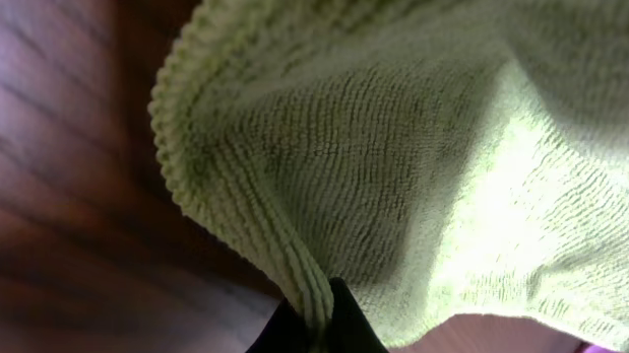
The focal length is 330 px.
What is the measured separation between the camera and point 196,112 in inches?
2.39

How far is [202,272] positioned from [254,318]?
0.026 metres

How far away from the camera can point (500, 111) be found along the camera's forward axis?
3.84 inches

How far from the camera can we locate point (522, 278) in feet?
0.474

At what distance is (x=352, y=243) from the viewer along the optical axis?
98mm

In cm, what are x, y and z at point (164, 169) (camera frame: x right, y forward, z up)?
(-2.9, 6.2, 0.1)

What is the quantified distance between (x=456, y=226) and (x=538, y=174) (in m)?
0.034

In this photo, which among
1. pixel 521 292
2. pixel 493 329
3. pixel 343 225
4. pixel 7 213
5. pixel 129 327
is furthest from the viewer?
pixel 493 329

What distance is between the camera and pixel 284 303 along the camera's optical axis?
0.074 m

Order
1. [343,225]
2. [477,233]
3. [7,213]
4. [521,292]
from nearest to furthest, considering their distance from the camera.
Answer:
[7,213] < [343,225] < [477,233] < [521,292]

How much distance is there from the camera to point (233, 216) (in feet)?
0.235

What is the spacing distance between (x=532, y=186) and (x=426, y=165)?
51 mm

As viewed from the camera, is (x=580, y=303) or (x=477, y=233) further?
(x=580, y=303)

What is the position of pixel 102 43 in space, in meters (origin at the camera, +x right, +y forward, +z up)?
(-0.032, 0.049, 0.020)

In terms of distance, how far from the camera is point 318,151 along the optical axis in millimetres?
81

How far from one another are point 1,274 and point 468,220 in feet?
0.407

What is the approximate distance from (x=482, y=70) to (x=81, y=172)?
95mm

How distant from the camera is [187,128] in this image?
0.061 metres

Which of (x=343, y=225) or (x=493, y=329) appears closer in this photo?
(x=343, y=225)

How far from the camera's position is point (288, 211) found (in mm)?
84

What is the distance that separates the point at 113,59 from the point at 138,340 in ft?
0.208

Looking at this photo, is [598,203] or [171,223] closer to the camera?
[171,223]

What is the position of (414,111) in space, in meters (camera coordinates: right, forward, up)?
(0.026, 0.088, 0.017)
